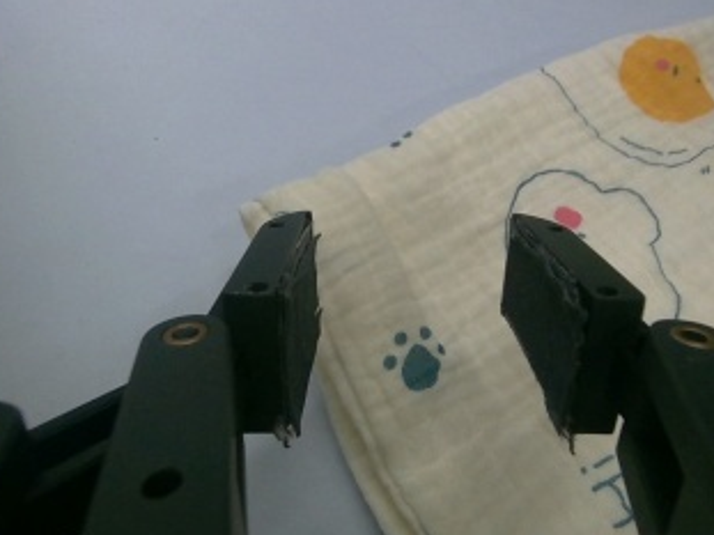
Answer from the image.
the cloth at pixel column 444, row 267 z-depth	131 mm
the spot at pixel column 515, row 490 distance from lens	98 mm
the spot at pixel column 467, row 19 camera distance	217 mm
the spot at pixel column 522, row 24 depth (from camera)	213 mm
camera depth of the spot at pixel column 272, row 180	169 mm
the spot at pixel column 21, row 306 camera distance	145 mm
